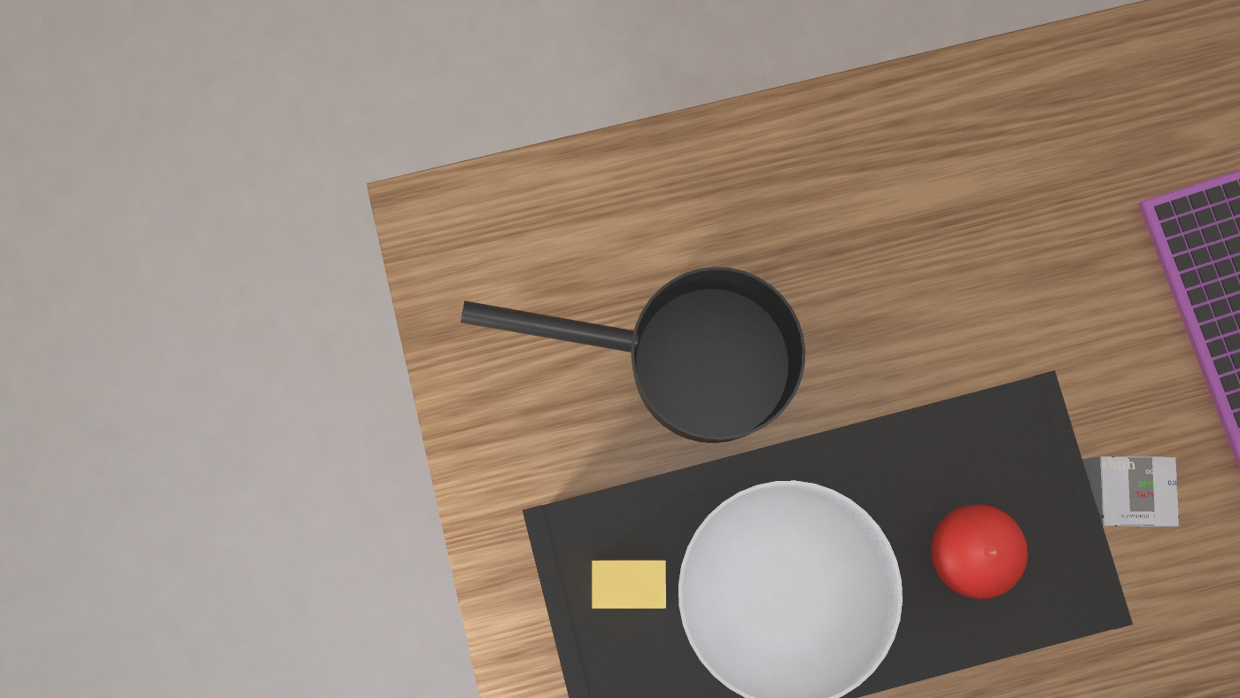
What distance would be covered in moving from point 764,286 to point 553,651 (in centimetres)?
42.7

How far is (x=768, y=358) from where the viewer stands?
135.9 cm

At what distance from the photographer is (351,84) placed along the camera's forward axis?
2053 millimetres

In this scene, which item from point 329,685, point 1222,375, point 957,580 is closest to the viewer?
point 957,580

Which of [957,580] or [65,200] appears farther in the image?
[65,200]

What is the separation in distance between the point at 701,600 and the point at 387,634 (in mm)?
989

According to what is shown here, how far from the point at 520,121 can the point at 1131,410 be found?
1062 millimetres

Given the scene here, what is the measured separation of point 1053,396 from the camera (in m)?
1.11

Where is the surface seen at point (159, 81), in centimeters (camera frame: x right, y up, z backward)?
(-72.7, 42.3, -205.6)

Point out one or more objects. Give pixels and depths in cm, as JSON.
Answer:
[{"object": "pot", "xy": [693, 351], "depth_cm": 136.0}, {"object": "block", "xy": [628, 584], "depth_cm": 107.1}]

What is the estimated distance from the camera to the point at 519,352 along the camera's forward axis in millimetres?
1365

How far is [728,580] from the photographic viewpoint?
1.08 meters

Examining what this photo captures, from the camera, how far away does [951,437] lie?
1105 millimetres

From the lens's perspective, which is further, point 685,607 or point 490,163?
point 490,163

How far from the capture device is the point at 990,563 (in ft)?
3.36

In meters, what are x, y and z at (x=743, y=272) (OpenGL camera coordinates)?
(0.121, 0.075, -1.278)

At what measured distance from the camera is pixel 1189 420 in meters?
1.35

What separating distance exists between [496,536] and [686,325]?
29.4cm
